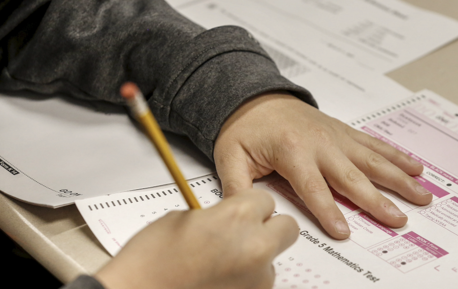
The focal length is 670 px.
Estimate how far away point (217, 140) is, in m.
0.715
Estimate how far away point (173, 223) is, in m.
0.542
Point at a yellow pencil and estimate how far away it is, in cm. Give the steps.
Pixel: (156, 138)
Endpoints: (126, 82), (197, 208)
Span in the image = √((197 - 126)² + (208 - 82)²) = 145 px
True span ≈ 10.5 cm
Depth = focal length · true span / span in the image = 670 · 10.5 / 145 = 48.5 cm
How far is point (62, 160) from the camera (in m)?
0.722
